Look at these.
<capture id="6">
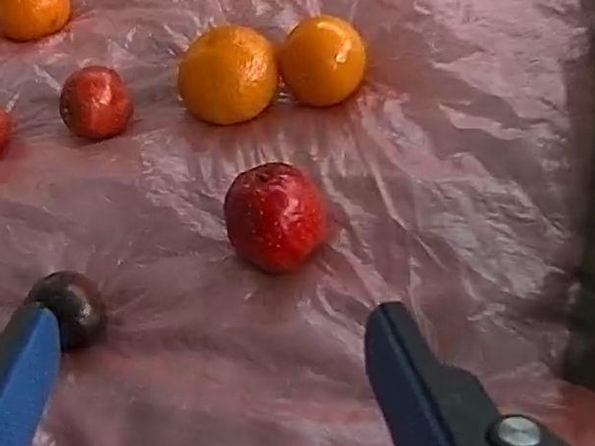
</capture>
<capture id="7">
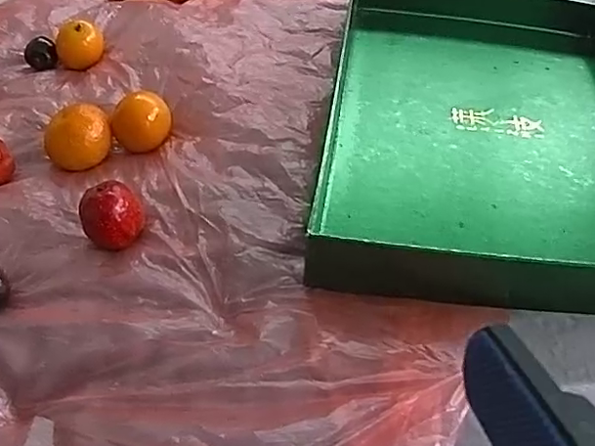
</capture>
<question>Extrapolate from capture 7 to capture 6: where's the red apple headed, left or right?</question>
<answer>right</answer>
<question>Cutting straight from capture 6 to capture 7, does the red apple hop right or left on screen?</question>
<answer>left</answer>
